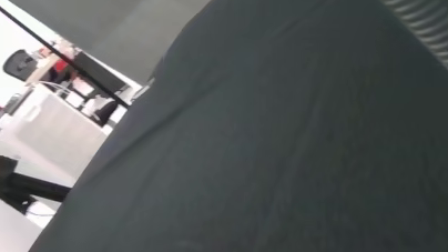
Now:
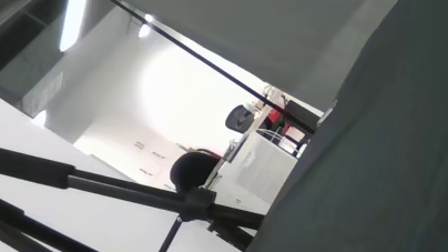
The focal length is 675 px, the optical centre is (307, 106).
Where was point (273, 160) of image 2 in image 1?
[60, 116]
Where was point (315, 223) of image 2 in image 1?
[141, 210]
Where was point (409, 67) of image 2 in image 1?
[240, 71]
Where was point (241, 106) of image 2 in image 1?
[22, 50]
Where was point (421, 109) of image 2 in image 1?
[256, 121]
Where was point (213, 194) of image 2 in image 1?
[13, 163]
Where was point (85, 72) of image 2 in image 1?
out of view
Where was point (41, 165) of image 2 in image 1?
out of view
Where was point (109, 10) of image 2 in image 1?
out of view
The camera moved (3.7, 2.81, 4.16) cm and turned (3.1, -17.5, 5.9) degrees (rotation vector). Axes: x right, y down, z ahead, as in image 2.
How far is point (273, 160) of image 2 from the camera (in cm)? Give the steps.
In image 1: (60, 116)
Lens distortion: small
Without the rotation = (60, 116) rotated by (-3.1, 17.5, -5.9) degrees = (280, 165)
Disparity in x = 280 - 273 = 7 px, too small to triangulate
Depth by eye ≈ 280.2 cm
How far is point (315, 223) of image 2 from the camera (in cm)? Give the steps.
In image 1: (141, 210)
Lens distortion: small
Without the rotation = (141, 210) rotated by (-3.1, 17.5, -5.9) degrees = (363, 251)
Disparity in x = 363 - 315 = 48 px
Pixels from centre = 363 - 307 = 56 px
Depth = (focal length × move right - pixels from centre × move ahead) / disparity = (675 × 3.7 - 56 × 4.16) / 48 = (2497.5 - 232.96) / 48 = 2264.54 / 48 = 47.2 cm
